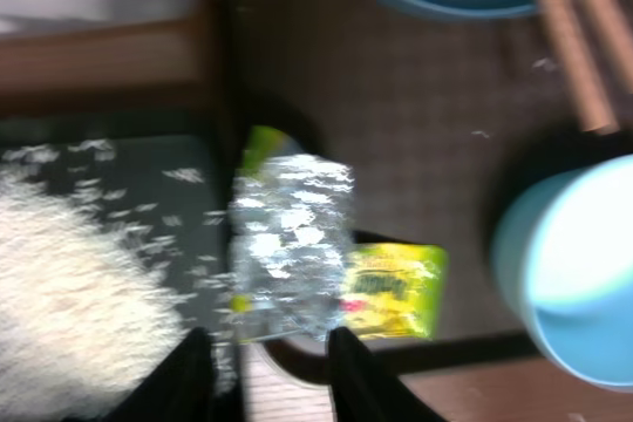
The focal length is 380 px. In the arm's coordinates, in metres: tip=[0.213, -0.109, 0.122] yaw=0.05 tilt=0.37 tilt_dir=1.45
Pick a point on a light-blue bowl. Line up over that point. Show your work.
Light-blue bowl: at (564, 251)
Going straight down, the gripper lands at: (251, 260)
Error right in the picture ≈ 0.195 m
Error up in the picture ≈ -0.003 m
Picture right, in the arm's axes = (cos(yaw), sin(yaw)) = (cos(0.05), sin(0.05)) = (0.999, 0.050)
Picture up, in the arm's axes = (-sin(yaw), cos(yaw)) = (-0.050, 0.999)
Move = error right × picture right + error up × picture up = 0.195 × (0.999, 0.050) + (-0.003) × (-0.050, 0.999) = (0.195, 0.007) m
Goal = tip + move = (0.213, -0.109) + (0.195, 0.007) = (0.408, -0.102) m
Distance to move = √(0.195² + 0.007²) = 0.195 m
Lined up already (within 0.02 m)? 0.195 ≥ 0.02, so no
